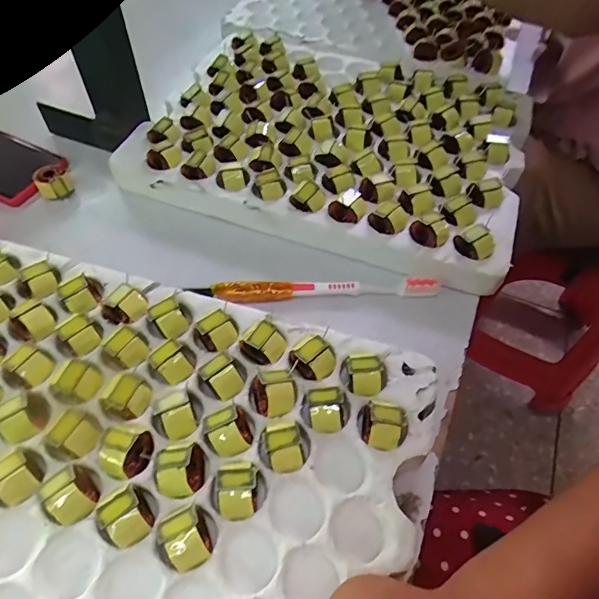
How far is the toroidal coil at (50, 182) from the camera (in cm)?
45.3
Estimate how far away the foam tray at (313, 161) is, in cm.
48.6
